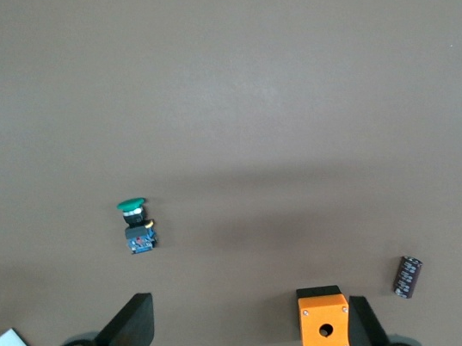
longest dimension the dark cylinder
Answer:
6.8 centimeters.
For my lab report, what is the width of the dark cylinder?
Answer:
3.2 centimeters.
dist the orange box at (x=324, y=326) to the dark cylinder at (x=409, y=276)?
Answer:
15.7 centimeters.
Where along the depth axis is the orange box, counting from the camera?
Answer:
51.3 centimeters.
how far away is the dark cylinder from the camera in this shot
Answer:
53.3 centimeters.
